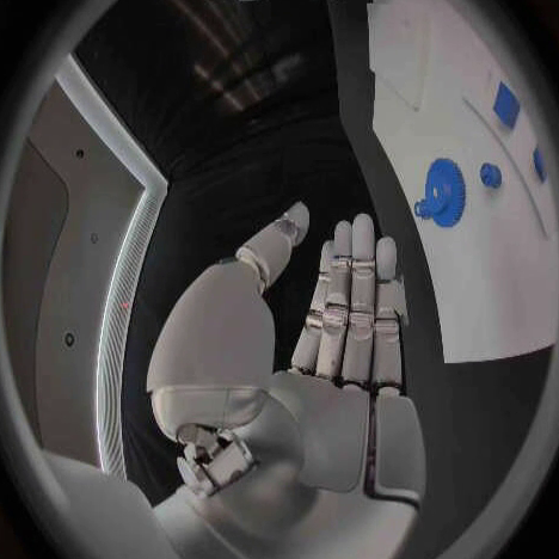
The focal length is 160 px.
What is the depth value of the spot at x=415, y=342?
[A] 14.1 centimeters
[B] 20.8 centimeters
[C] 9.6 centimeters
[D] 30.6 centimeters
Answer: B
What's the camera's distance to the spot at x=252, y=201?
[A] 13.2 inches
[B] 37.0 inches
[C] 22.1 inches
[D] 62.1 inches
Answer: B
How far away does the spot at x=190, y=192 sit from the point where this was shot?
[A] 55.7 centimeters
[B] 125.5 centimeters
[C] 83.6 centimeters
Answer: B
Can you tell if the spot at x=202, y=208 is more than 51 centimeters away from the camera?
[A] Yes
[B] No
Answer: A
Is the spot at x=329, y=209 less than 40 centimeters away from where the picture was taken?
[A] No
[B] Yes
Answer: A
